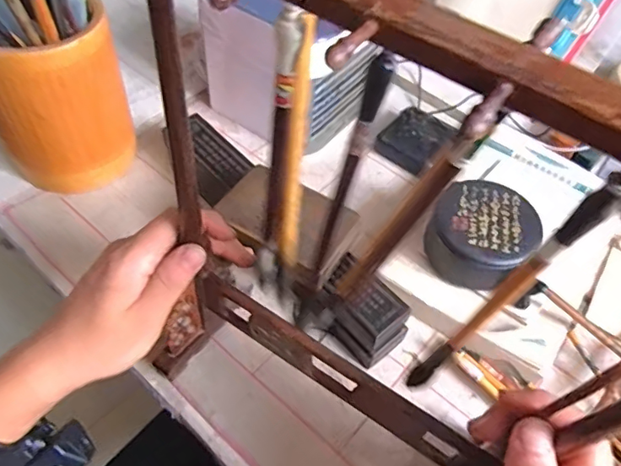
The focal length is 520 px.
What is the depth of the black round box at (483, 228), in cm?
49.8
